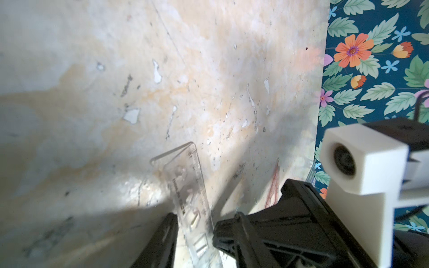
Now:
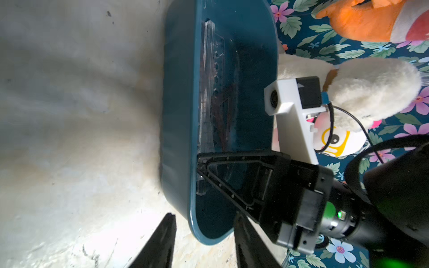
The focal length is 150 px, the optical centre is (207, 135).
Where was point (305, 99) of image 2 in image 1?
moved
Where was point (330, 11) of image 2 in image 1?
out of view
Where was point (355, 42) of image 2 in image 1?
out of view
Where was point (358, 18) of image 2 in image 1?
out of view
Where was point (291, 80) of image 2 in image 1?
moved
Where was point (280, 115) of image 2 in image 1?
moved
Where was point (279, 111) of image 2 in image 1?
moved
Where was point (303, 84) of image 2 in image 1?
moved
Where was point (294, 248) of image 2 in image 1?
moved
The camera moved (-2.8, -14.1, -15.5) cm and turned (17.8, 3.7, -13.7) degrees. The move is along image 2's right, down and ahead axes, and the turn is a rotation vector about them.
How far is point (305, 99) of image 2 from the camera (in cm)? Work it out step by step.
Match in image 1: it moved, so can't triangulate
Depth ≈ 12.8 cm
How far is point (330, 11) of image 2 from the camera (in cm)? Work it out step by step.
Match in image 1: out of view, so can't triangulate
Depth ≈ 28.1 cm
